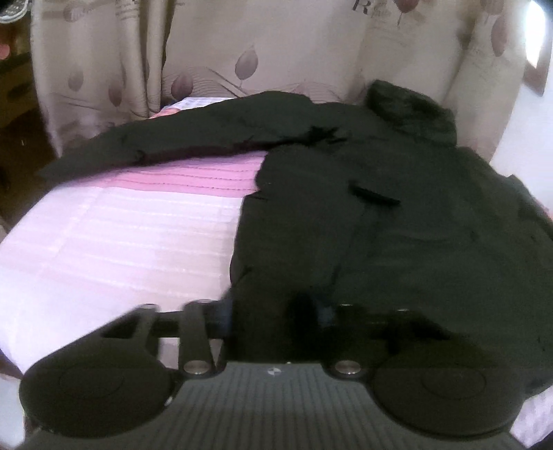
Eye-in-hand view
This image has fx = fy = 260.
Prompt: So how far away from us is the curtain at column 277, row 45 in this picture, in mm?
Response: I'd say 473 mm.

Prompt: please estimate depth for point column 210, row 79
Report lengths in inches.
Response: Approximately 20.8 in.

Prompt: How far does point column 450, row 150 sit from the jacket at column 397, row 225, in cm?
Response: Around 38.6 cm, point to point.

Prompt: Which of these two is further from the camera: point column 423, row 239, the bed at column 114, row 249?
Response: Probably point column 423, row 239.

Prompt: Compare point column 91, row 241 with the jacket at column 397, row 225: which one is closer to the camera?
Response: Point column 91, row 241.

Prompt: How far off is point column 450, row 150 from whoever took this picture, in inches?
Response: Looks like 17.3 in.

